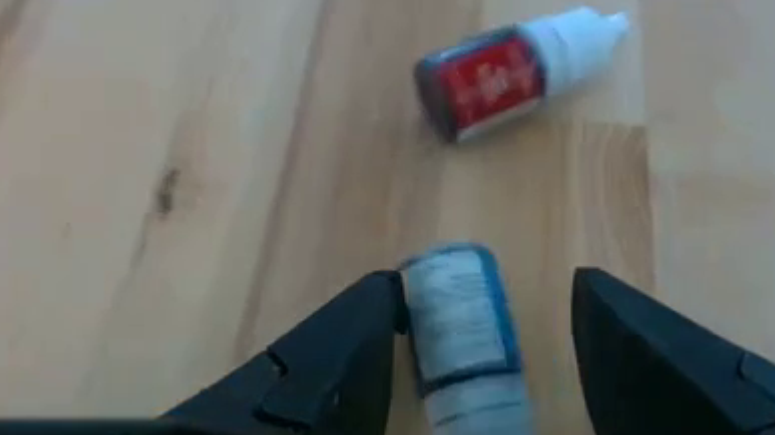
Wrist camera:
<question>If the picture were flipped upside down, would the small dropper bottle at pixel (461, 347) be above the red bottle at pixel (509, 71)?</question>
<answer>Yes.</answer>
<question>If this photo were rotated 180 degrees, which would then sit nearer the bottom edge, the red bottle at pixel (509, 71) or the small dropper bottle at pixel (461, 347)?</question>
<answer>The red bottle.</answer>
